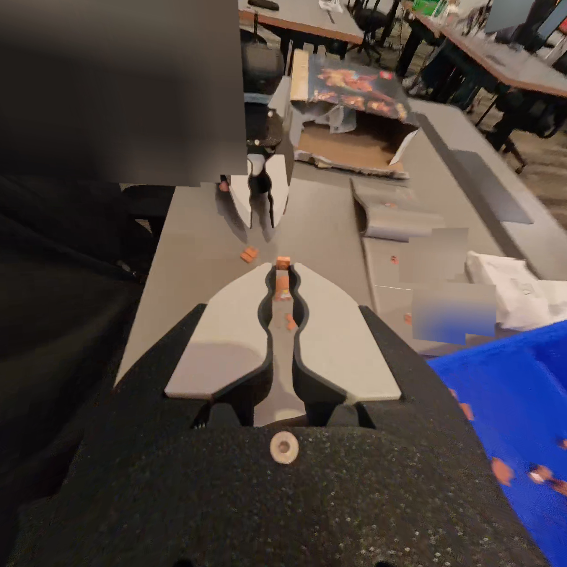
Do you think the surface at (182, 451) or the surface at (505, 60) is closer to the camera?
Answer:
surface at (182, 451)
quick check: the surface at (486, 207) or the surface at (366, 282) closer to cam?
Answer:
surface at (366, 282)
Does the camera see the surface at (324, 35) from a shorter distance than the surface at (349, 431)? Yes or no?
Answer:
No.
Tell me the distance from the camera to the surface at (338, 32). In mm, please.
Answer:
1389
In the actual world, the surface at (338, 32) is how far from the surface at (505, 60), in mm?
Answer:
1561
